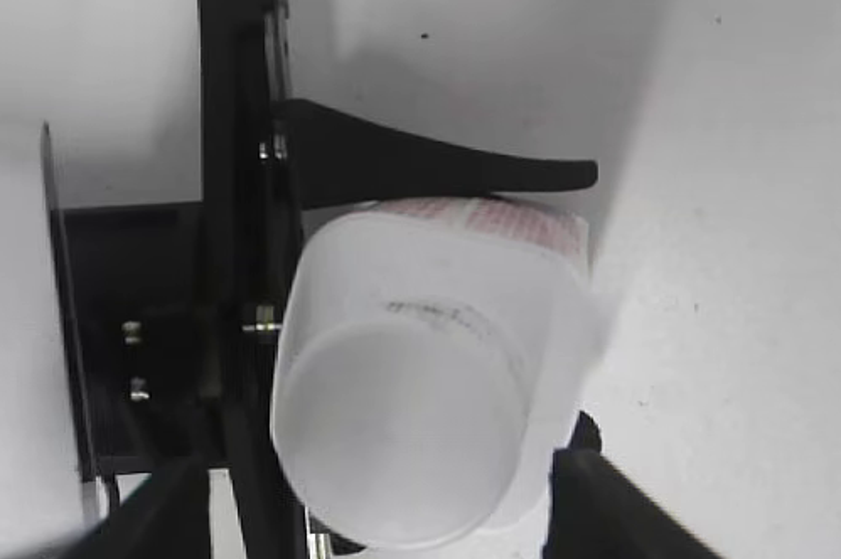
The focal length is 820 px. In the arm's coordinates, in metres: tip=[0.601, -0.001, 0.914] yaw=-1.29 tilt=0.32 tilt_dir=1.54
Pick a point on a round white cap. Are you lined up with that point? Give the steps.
Round white cap: pixel (395, 431)
Spot straight below the gripper: (393, 491)
Gap right in the image ≈ 0.001 m
Gap up in the image ≈ 0.010 m
Image right, in the arm's axes = (cos(yaw), sin(yaw)) = (cos(-1.29), sin(-1.29)) = (0.277, -0.961)
Image up, in the arm's axes = (-sin(yaw), cos(yaw)) = (0.961, 0.277)
Move = gap right × image right + gap up × image up = 0.001 × (0.277, -0.961) + 0.010 × (0.961, 0.277) = (0.010, 0.002) m
Target = tip + move = (0.601, -0.001) + (0.010, 0.002) = (0.611, 0.001) m
Distance to move = √(0.010² + 0.002²) = 0.010 m
Lined up (within 0.02 m)? 0.010 < 0.02, so yes
